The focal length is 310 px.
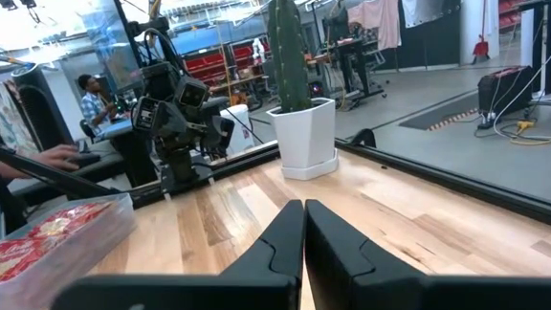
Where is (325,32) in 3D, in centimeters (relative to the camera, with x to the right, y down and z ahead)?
(72.2, -177.1, 449.4)

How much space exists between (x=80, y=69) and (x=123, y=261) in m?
4.345

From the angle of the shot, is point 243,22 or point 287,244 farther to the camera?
point 243,22

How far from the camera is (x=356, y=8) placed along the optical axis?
183.10 inches

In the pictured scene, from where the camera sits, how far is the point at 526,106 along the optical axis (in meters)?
2.929

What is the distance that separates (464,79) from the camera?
14.111 feet

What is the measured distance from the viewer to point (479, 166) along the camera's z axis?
86.52 inches

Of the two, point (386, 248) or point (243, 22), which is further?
point (243, 22)

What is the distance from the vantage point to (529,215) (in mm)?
358

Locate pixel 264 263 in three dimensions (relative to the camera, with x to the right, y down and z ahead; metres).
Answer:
(-0.002, 0.022, 0.062)

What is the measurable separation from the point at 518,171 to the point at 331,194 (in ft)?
7.035

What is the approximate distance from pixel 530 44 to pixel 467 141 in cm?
110.6

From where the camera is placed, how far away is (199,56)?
459.7 centimetres

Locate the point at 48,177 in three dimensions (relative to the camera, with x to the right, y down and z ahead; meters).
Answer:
(-0.478, 0.047, 0.641)

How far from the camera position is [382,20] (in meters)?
4.639

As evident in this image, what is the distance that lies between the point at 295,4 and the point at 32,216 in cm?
70.8

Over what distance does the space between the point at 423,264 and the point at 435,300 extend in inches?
13.08

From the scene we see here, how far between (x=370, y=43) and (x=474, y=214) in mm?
4392

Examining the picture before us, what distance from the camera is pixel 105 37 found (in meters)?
1.188

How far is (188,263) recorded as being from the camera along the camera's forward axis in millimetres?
410

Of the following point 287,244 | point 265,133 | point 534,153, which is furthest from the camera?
point 265,133

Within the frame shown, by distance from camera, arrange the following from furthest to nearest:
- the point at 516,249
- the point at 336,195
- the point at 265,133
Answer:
the point at 265,133, the point at 336,195, the point at 516,249

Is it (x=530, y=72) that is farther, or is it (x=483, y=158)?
(x=530, y=72)
